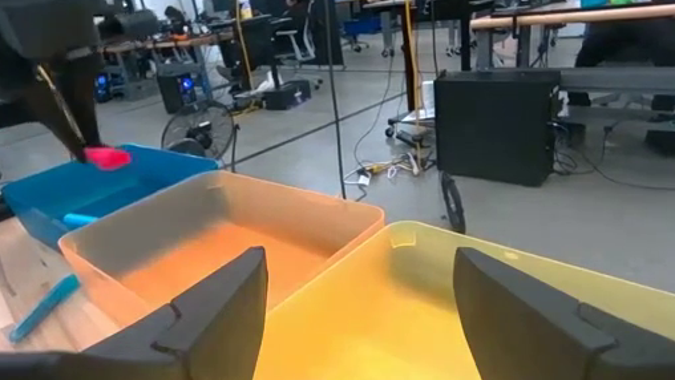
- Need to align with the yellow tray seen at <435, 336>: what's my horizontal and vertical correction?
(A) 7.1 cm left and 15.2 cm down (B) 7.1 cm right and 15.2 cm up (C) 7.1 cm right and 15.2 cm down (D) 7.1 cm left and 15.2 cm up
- (C) 7.1 cm right and 15.2 cm down
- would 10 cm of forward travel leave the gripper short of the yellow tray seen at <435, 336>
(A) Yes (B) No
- (A) Yes
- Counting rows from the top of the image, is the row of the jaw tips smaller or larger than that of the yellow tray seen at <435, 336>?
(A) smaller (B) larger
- (A) smaller
